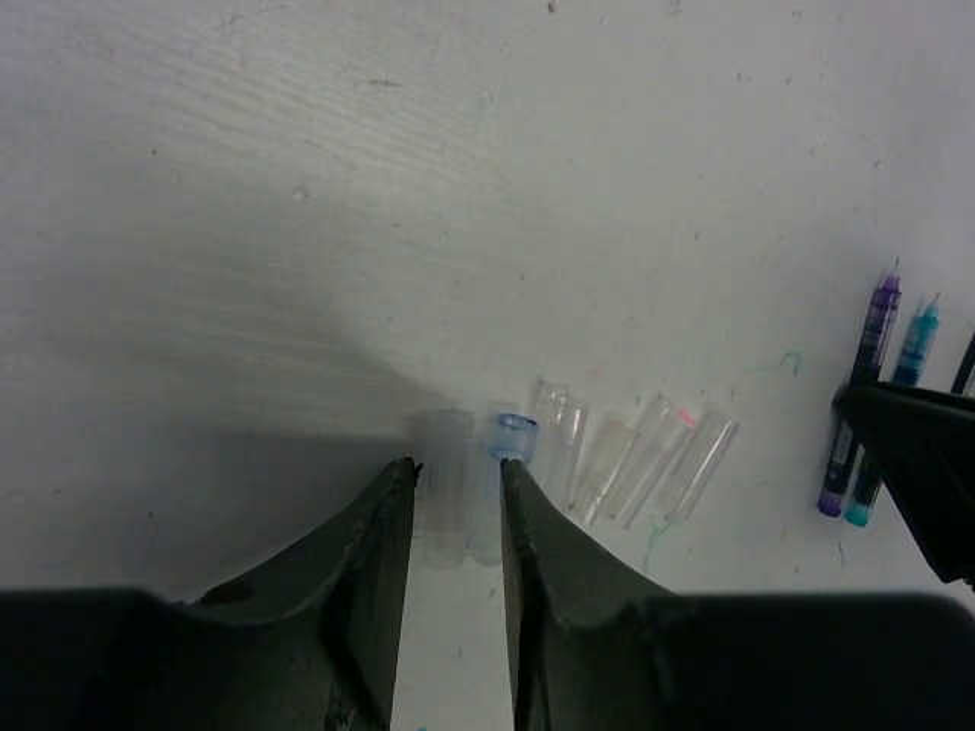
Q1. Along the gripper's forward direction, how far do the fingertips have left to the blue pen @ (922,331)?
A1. ~0.120 m

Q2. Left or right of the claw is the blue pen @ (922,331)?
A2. Right

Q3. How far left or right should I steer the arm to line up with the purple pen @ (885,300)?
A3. Right 0.179 m

